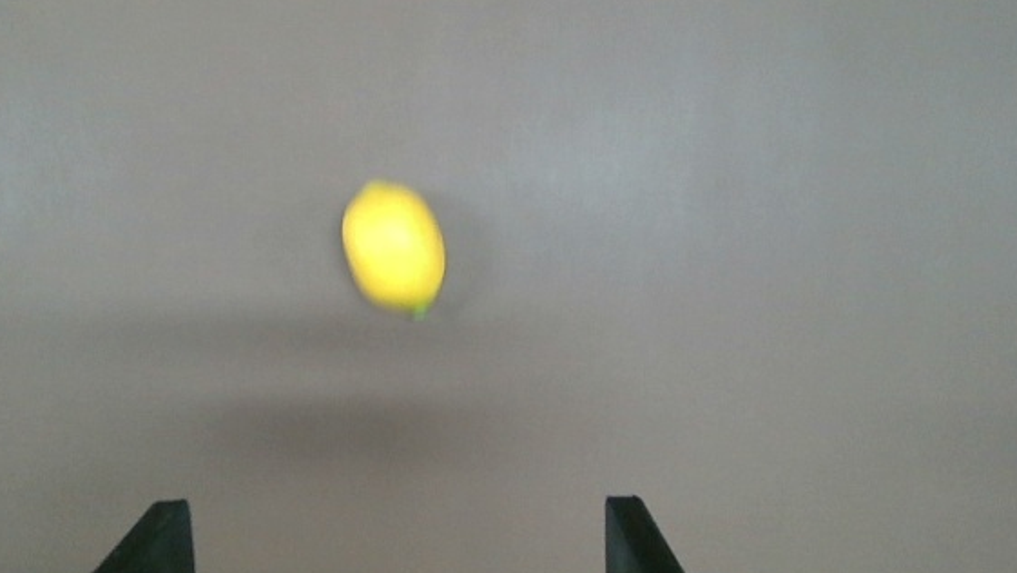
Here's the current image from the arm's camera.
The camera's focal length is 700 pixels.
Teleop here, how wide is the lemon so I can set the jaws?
64 millimetres
